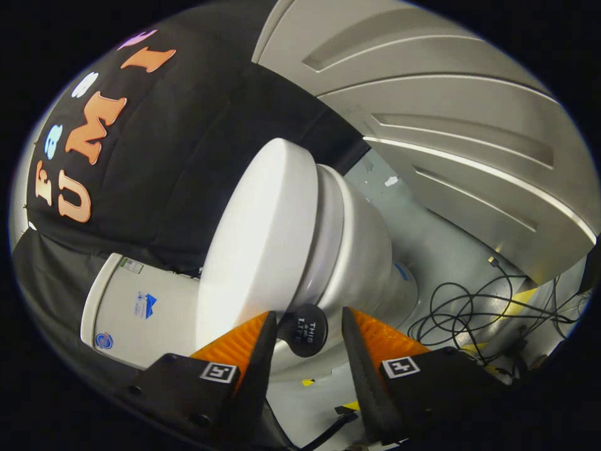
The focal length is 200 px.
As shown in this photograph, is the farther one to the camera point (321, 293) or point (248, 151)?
point (248, 151)

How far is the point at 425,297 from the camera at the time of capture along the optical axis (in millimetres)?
359

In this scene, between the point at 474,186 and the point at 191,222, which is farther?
the point at 191,222

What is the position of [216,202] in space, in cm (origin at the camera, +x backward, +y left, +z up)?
(-103.1, 45.7, 14.4)

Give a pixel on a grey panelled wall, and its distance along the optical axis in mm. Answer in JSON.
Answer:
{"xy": [451, 125], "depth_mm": 125}

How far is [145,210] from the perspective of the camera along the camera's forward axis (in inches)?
35.06

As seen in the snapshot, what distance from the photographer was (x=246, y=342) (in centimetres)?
9.2

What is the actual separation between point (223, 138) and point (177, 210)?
1.714 feet

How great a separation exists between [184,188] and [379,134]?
3.165ft

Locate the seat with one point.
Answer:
[332, 232]

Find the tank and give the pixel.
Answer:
(135, 310)

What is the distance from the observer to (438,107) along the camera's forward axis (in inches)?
4.57

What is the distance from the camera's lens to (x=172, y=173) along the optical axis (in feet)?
2.736

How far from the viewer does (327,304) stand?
0.148 m

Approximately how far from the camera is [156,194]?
866 mm

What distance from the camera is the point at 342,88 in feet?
0.687

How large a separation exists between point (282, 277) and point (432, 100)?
217 mm

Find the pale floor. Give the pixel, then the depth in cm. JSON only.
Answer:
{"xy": [432, 250], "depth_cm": 40.9}

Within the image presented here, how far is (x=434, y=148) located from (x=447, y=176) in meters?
0.059

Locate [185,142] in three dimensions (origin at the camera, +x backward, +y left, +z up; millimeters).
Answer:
(-758, 544, 450)

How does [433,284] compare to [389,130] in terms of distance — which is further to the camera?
[433,284]
